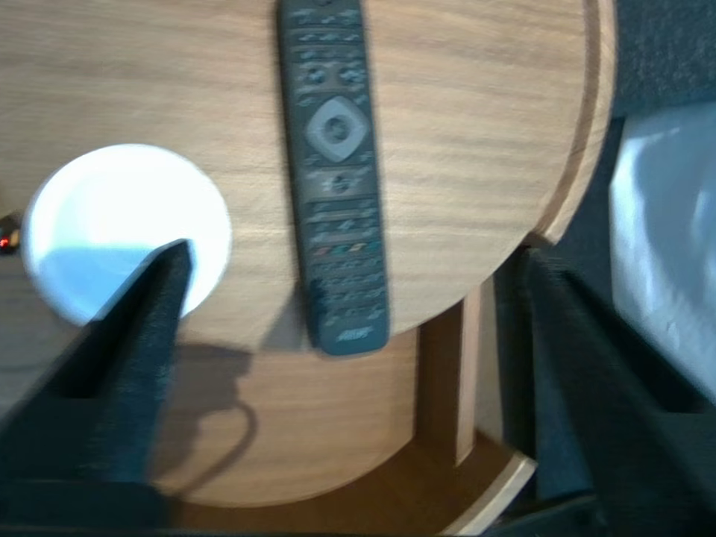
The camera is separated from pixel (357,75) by 252mm.
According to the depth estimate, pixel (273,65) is 263mm from the camera.
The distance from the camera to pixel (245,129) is 261mm.
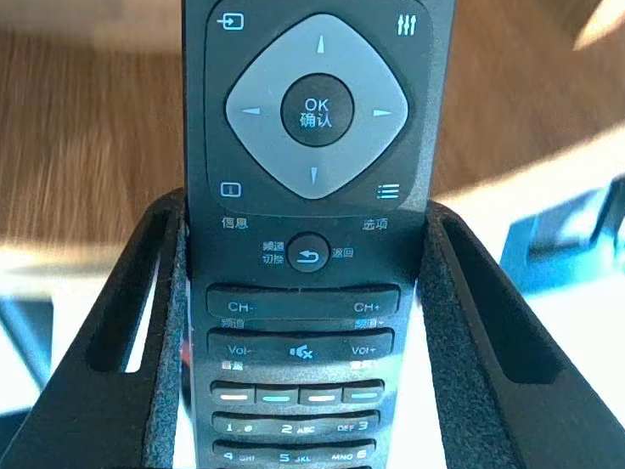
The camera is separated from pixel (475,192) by 187mm.
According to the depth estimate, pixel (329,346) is 117mm from the camera.
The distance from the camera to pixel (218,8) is 95mm.
